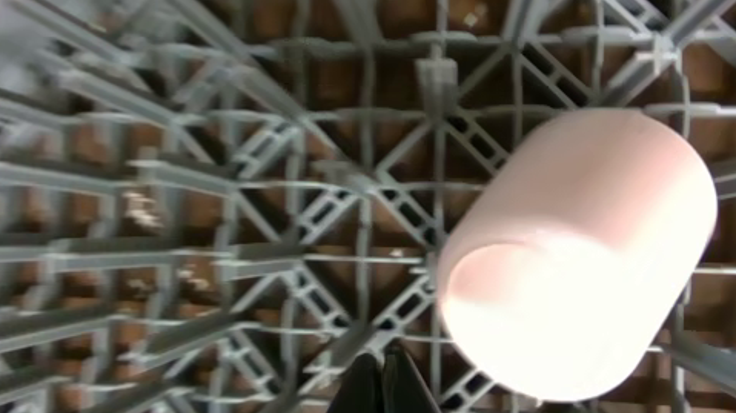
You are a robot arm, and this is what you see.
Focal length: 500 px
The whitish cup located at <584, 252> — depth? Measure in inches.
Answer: 5.6 in.
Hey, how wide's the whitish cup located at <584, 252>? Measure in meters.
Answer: Roughly 0.068 m.
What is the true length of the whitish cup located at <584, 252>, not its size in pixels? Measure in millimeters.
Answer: 105 mm, roughly.
